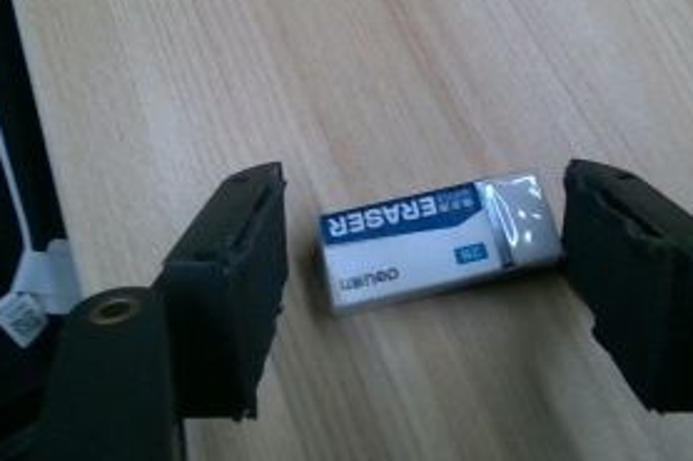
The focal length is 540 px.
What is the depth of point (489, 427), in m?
0.097
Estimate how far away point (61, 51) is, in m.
0.127
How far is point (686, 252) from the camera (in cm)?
6.3
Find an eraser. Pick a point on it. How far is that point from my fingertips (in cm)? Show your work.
Where the fingertips would meet: pixel (420, 193), depth: about 11.2 cm
Eraser: pixel (437, 237), depth: about 9.9 cm
Forward = object depth - fingertip depth = 9.9 - 11.2 = -1.3 cm
Right of the fingertips: about 0.2 cm
Down from the fingertips: about 0.7 cm
Total distance = sqrt(forward^2 + right^2 + down^2) = sqrt((-1.3)^2 + 0.2^2 + 0.7^2) = 1.5 cm
